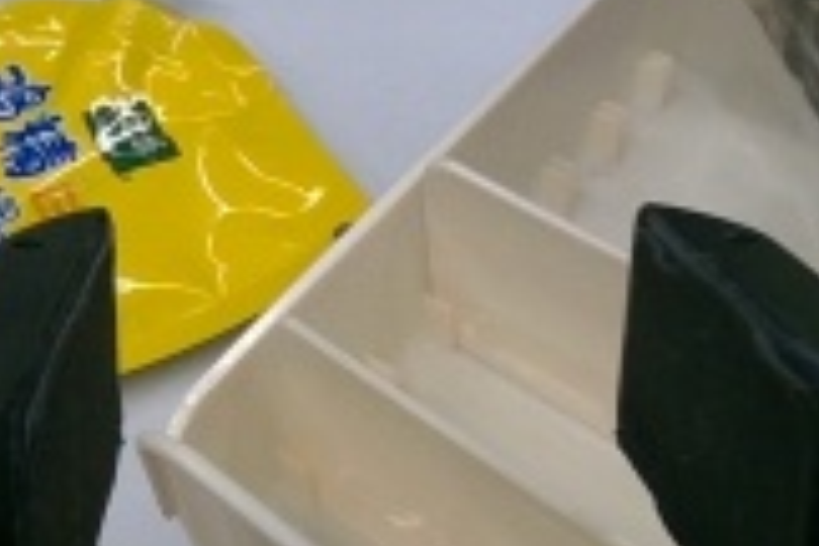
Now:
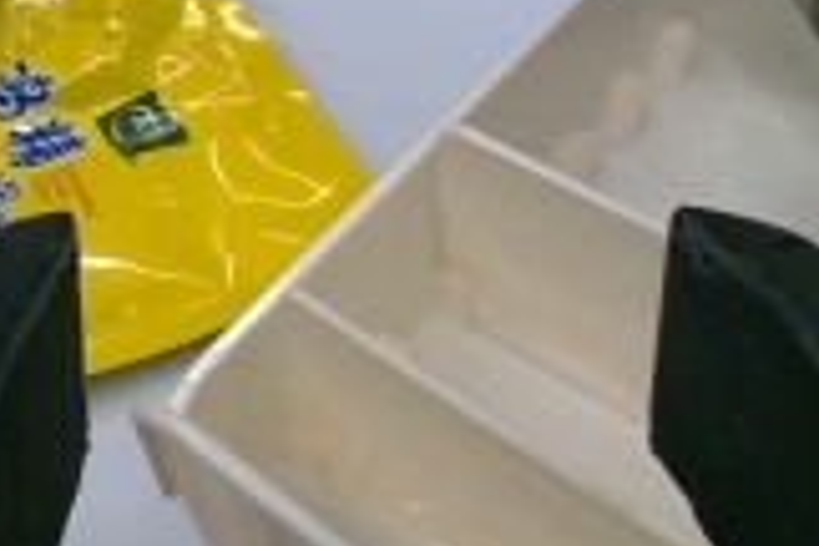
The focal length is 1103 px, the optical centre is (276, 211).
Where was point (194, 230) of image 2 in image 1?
[188, 240]
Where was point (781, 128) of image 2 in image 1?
[755, 157]
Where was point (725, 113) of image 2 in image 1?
[702, 141]
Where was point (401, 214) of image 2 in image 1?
[390, 242]
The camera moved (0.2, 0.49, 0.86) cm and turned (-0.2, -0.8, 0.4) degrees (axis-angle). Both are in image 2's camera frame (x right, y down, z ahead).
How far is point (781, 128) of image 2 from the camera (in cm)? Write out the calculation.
Same point in image 1: (755, 157)
Lens distortion: small
With the camera's turn undone = (755, 157) rotated by (0.2, 0.8, -0.4) degrees = (773, 149)
Shift in y = 149 − 128 = 21 px
Pixels from centre = 149 − 211 = -62 px
Depth = (focal length × move down − pixels from centre × move ahead) / shift = (1103 × 0.49 − (-62) × 0.86) / 21 = (540.47 − (-53.32)) / 21 = 593.79 / 21 = 28.3 cm
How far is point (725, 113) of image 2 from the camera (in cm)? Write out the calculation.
Same point in image 1: (702, 141)
Lens distortion: small
With the camera's turn undone = (702, 141) rotated by (0.2, 0.8, -0.4) degrees = (719, 134)
Shift in y = 134 − 113 = 21 px
Pixels from centre = 134 − 211 = -77 px
Depth = (focal length × move down − pixels from centre × move ahead) / shift = (1103 × 0.49 − (-77) × 0.86) / 21 = (540.47 − (-66.22)) / 21 = 606.69 / 21 = 28.9 cm
